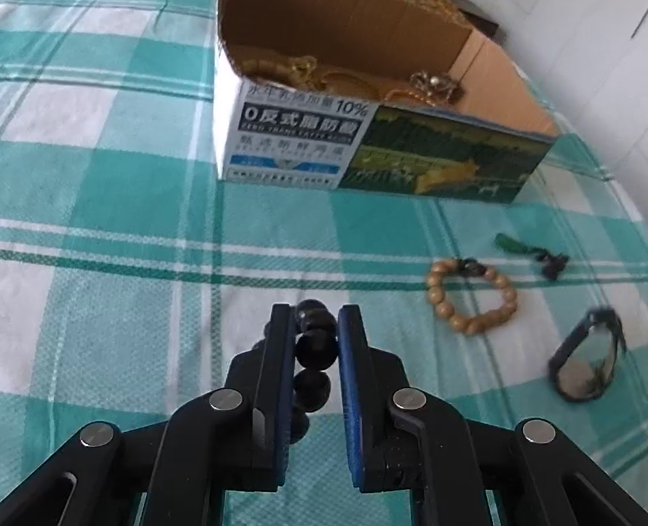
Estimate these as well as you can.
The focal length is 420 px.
A straight line from the green pendant located at (513,245) to the cardboard box located at (384,147) would be 5.7 inches long.
Looking through the camera, the green pendant located at (513,245) is about 12.9 inches away.
A string stretched from the watch located at (586,361) to the teal checked bedspread located at (57,250) would measure 14.7 inches.
